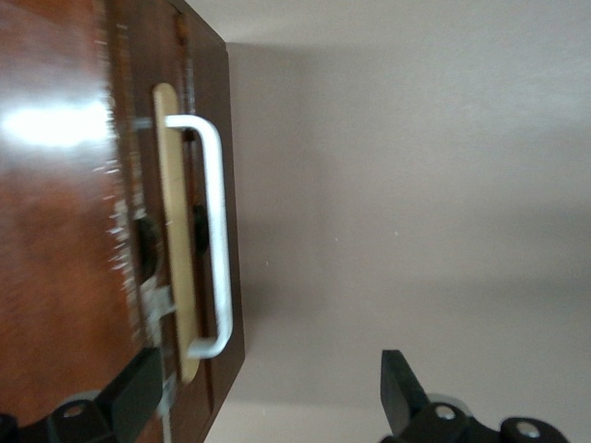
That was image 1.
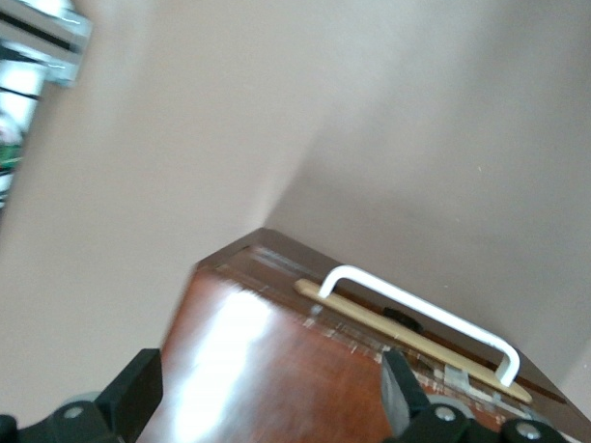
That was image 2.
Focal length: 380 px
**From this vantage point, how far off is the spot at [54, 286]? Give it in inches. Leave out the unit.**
20.8

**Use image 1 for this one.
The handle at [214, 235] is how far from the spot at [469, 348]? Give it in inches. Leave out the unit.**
12.4

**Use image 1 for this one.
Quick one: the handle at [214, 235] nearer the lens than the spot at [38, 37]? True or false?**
false

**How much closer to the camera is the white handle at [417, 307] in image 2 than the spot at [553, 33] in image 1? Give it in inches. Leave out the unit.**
2.0

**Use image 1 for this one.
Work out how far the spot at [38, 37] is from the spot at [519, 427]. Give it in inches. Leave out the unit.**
10.1

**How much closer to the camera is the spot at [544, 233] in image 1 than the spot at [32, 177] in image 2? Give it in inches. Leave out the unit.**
5.4

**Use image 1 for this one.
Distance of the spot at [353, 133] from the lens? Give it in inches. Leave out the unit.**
15.2

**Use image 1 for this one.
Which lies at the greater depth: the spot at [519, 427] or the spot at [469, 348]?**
spot at [469, 348]

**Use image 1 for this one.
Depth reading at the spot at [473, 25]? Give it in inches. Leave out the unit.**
14.0

